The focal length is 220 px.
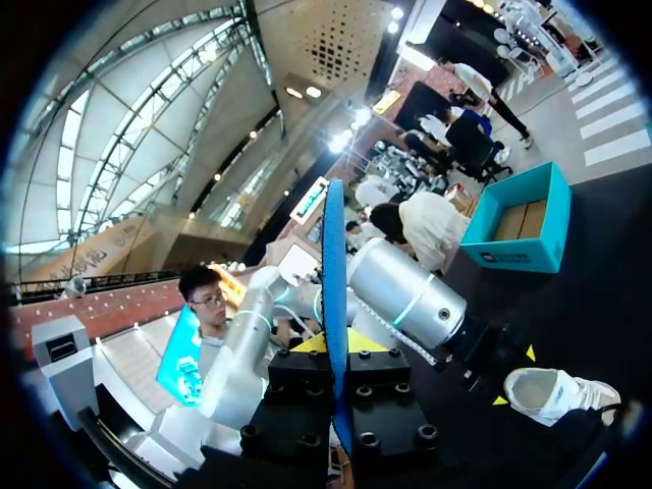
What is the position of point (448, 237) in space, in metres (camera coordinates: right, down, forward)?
(0.627, -0.074, 1.133)

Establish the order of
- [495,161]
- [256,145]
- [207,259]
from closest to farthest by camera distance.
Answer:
[495,161]
[256,145]
[207,259]

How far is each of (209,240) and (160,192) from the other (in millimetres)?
2449

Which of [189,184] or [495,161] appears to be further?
[189,184]

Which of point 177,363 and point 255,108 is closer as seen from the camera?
point 177,363

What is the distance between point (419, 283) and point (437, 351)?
47.9 cm

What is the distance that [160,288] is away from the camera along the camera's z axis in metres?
2.977

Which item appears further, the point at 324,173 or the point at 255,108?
the point at 324,173

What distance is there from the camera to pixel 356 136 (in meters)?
5.656

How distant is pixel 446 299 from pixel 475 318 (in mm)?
68

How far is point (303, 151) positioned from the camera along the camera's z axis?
626.0 centimetres

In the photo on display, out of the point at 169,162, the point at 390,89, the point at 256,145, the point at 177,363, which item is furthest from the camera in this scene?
the point at 256,145

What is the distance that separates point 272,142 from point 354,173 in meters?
2.801

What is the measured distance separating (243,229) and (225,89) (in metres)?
4.595

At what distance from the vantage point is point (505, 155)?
2.147 metres

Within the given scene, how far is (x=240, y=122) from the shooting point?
182.86 inches

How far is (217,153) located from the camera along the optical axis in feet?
15.190

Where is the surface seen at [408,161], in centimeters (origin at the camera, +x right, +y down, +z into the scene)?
(139.5, -184.6, 402.2)

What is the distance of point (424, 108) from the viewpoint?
4476 mm

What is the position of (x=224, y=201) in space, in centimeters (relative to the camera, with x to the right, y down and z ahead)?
(-350.8, -149.9, 570.9)

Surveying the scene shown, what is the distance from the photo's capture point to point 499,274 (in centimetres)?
57.2

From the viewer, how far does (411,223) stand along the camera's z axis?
1183mm
